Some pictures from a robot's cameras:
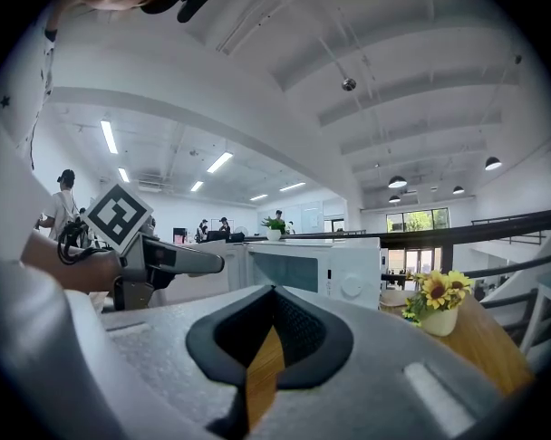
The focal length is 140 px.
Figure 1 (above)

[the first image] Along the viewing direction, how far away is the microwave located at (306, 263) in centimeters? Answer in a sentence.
Seen from the camera, the microwave located at (306, 263) lies at a depth of 62 cm.
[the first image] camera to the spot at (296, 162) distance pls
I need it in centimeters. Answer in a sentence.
The spot at (296, 162) lies at roughly 214 cm from the camera.
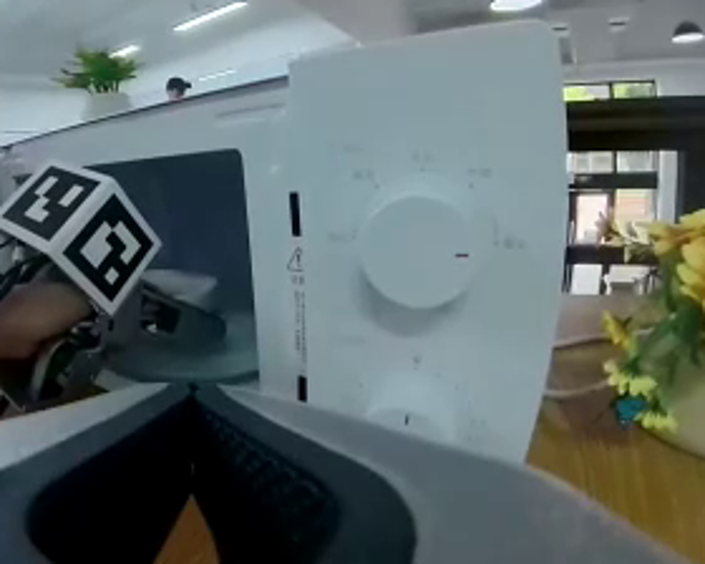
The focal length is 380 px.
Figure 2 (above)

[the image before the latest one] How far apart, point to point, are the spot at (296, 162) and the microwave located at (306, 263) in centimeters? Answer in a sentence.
As the crow flies, the spot at (296, 162) to the microwave located at (306, 263) is 192 cm.
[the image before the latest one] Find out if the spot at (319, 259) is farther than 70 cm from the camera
Nope.
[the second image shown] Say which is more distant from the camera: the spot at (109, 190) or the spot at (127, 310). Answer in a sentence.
Comparing the spot at (127, 310) and the spot at (109, 190), the more distant object is the spot at (127, 310).
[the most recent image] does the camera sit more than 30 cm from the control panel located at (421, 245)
Nope.
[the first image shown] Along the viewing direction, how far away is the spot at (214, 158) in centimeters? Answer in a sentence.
Along the camera's viewing axis, the spot at (214, 158) is 386 cm out.
